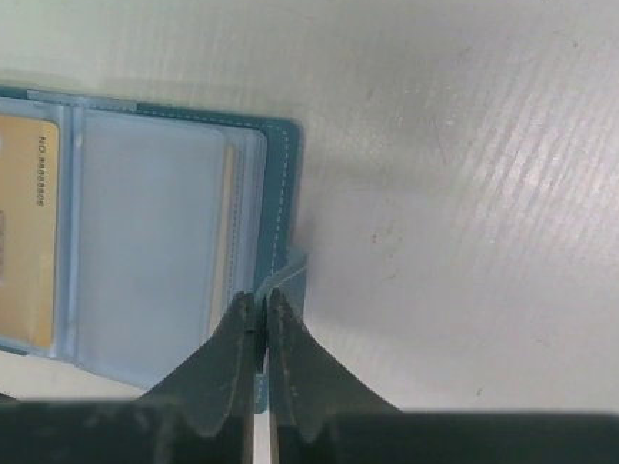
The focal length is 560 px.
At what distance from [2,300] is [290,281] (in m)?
0.117

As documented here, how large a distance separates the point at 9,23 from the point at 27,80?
0.85 inches

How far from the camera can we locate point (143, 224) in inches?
7.90

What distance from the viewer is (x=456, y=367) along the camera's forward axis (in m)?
0.192

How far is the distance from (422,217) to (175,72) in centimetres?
9.9

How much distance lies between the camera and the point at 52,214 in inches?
7.86

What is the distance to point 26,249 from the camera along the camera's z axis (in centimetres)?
20.3

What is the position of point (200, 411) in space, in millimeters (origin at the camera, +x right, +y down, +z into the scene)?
(-15, 24, 72)

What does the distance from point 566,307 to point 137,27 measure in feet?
0.568

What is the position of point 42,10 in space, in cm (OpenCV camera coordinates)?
(-9.9, -8.2, 19.5)

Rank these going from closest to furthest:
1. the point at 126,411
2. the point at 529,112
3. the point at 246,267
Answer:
1. the point at 126,411
2. the point at 529,112
3. the point at 246,267

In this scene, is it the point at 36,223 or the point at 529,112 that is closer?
the point at 529,112

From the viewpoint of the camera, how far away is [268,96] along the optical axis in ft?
0.618

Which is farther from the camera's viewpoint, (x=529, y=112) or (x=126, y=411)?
(x=529, y=112)

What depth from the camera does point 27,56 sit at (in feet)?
0.651

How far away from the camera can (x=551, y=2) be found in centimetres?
16.7

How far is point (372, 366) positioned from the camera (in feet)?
0.648

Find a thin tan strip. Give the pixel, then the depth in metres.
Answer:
[226,210], 0.193 metres
